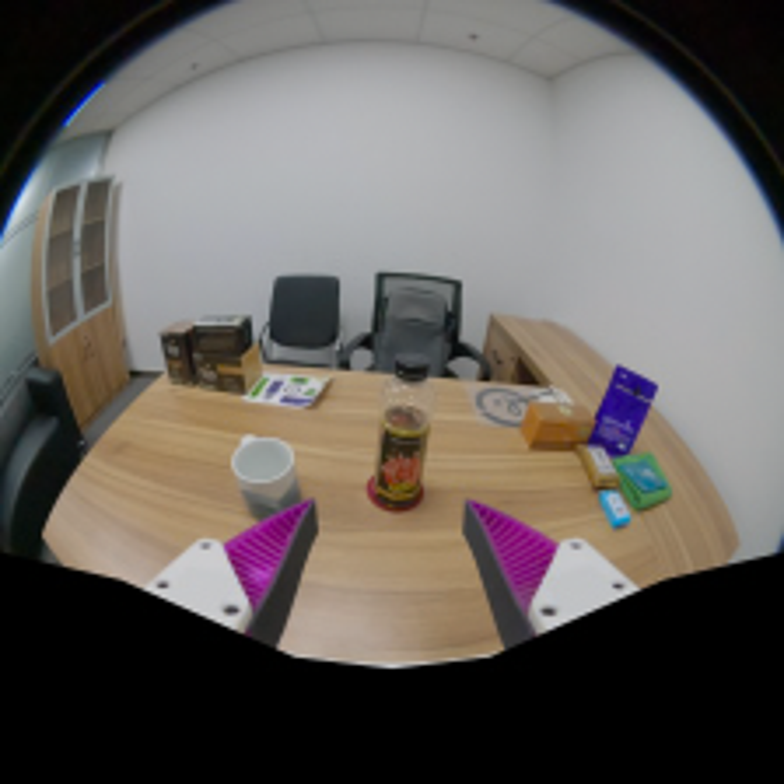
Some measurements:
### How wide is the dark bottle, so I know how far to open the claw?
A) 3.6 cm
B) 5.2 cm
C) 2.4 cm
B) 5.2 cm

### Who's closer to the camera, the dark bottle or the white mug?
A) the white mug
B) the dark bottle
B) the dark bottle

